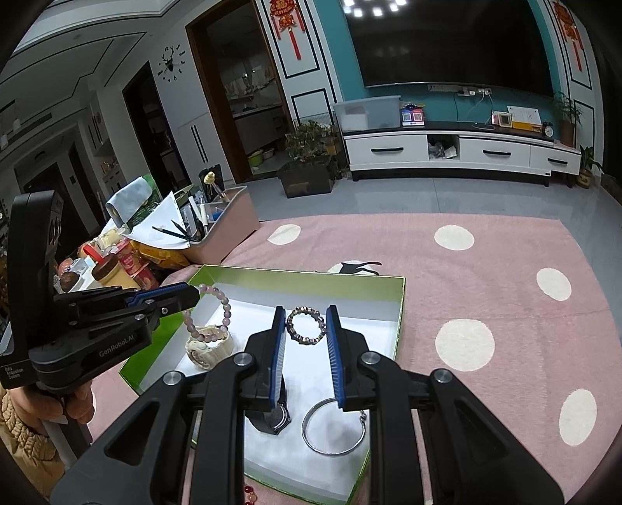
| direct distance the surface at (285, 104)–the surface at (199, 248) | 1.92 m |
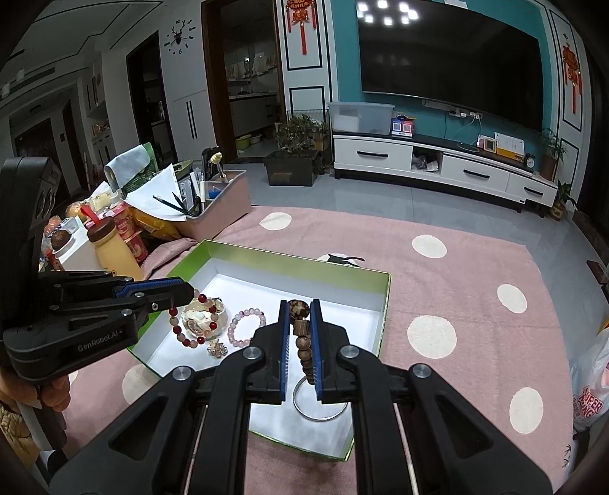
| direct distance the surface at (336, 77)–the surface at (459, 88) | 1.02 m |
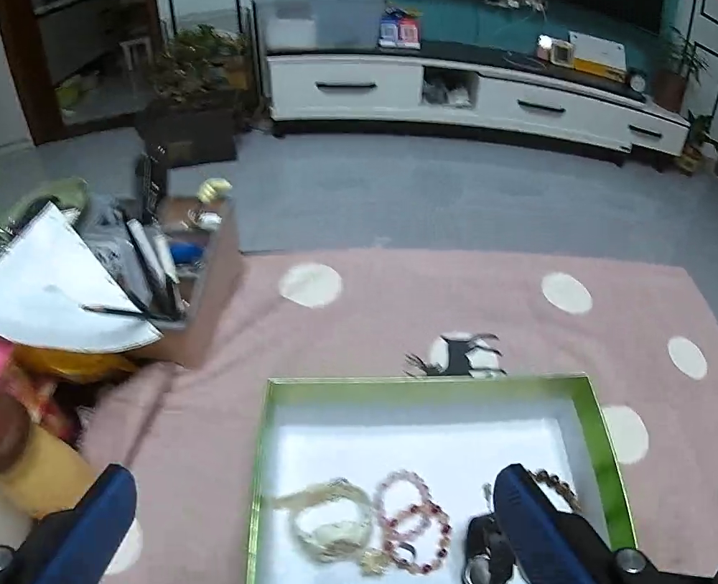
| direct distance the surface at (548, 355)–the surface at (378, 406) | 0.22 m |
